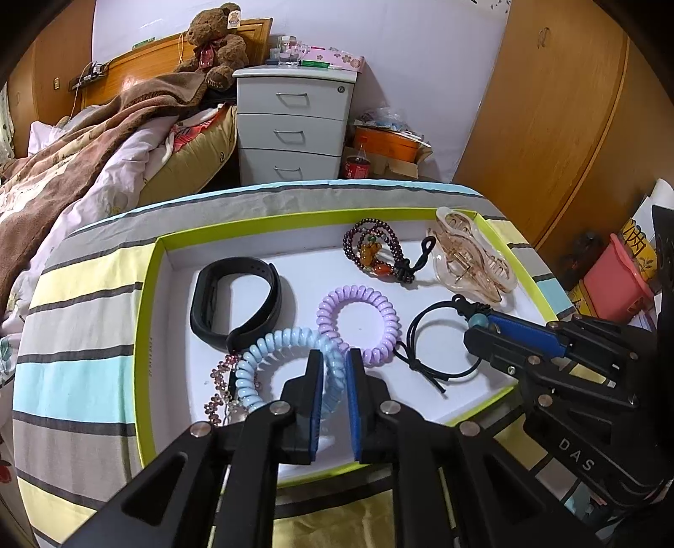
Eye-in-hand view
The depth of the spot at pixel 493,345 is twelve centimetres.
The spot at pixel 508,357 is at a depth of eleven centimetres.
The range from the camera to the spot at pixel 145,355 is ten centimetres.
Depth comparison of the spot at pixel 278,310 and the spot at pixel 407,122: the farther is the spot at pixel 407,122.
